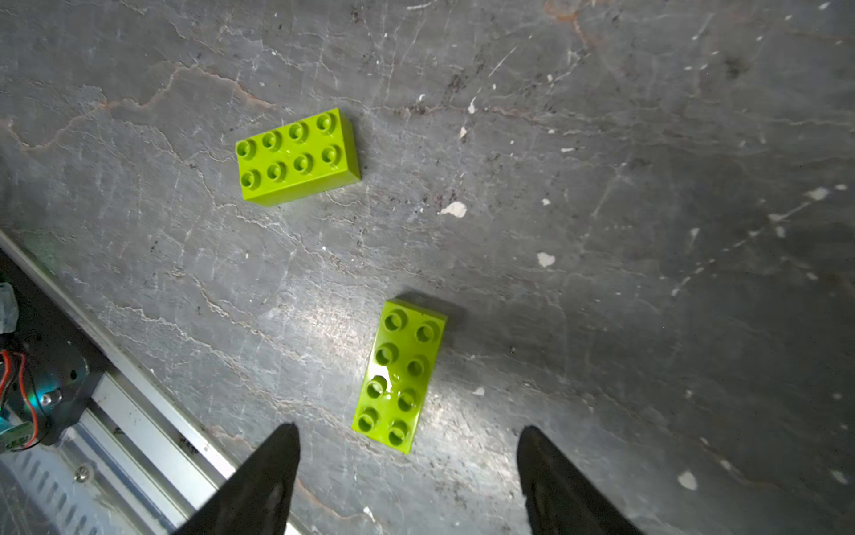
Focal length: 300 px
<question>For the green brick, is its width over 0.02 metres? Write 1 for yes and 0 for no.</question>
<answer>1</answer>
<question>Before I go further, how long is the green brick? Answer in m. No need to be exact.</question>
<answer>Approximately 0.07 metres.</answer>
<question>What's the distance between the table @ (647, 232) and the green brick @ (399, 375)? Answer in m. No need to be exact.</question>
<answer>Approximately 0.13 metres.</answer>
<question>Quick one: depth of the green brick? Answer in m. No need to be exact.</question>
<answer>Approximately 0.14 metres.</answer>
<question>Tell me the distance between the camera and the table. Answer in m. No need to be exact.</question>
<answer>Approximately 0.14 metres.</answer>
